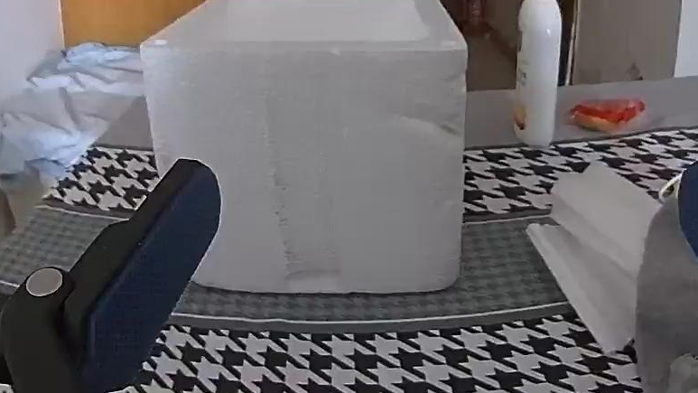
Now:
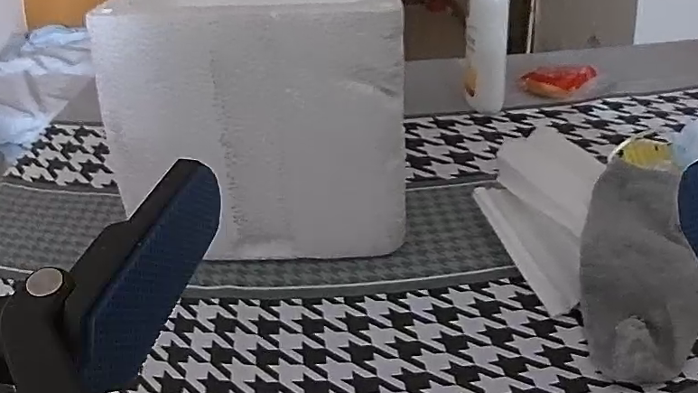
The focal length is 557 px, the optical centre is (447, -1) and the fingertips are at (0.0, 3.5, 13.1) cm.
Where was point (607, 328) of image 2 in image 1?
[661, 365]
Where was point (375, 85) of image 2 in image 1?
[436, 123]
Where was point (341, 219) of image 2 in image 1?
[394, 254]
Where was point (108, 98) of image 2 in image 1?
[160, 130]
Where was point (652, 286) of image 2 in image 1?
out of view
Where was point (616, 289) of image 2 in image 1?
[670, 327]
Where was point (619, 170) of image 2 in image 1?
[674, 208]
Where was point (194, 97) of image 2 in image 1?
[247, 131]
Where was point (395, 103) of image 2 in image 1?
[456, 142]
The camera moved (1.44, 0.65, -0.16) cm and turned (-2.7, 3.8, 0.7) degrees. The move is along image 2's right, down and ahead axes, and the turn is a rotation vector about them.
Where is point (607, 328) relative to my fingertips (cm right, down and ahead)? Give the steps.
In image 1: (661, 365)
Lens distortion: too large to triangulate
Estimated depth ~ 24.4 cm
Right of the camera ~ 8.3 cm
Down from the camera ~ 17.1 cm
From the fingertips = (right, down, depth) - fingertips = (8.3, 17.1, 24.4) - (0.0, 3.5, 13.1) = (8.3, 13.6, 11.3) cm
Would closing now pinch that exact spot? no
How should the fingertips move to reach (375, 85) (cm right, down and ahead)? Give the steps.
In image 1: (436, 123)
Lens distortion: small
Corrected for the turn = (436, 123) rotated by (2.7, -3.8, -0.7) degrees = (401, 96)
Parallax in x = 401 - 375 = 26 px
Pixels from centre = 401 - 447 = -46 px
Depth = (focal length * move right - pixels from centre * move ahead) / parallax = (557 * 1.44 - (-46) * (-0.16)) / 26 = (802.08 - 7.36) / 26 = 794.72 / 26 = 30.6 cm
Right of the camera = (x - centre x) * depth / focal length = (375 - 447) * 30.6 / 557 = -4.0 cm
Down from the camera = (y - centre y) * depth / focal length = (85 - (-1)) * 30.6 / 557 = 4.7 cm
From the fingertips = (right, down, depth) - fingertips = (-4.0, 4.7, 30.6) - (0.0, 3.5, 13.1) = (-4.0, 1.2, 17.5) cm
Would closing now pinch that exact spot? no
